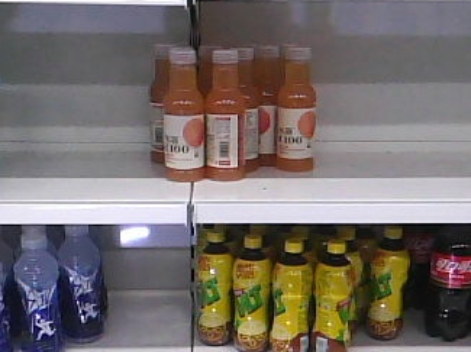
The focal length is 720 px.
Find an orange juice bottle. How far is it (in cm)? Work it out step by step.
Pixel: (296, 123)
Endpoints: (296, 47), (296, 171)
Span in pixels = 171 - 47 = 124 px
True span ≈ 19.8 cm
Depth = focal length · true span / span in pixels = 720 · 19.8 / 124 = 115.0 cm
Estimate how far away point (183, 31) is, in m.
1.286
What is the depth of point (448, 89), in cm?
132.8
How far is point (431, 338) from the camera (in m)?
1.288
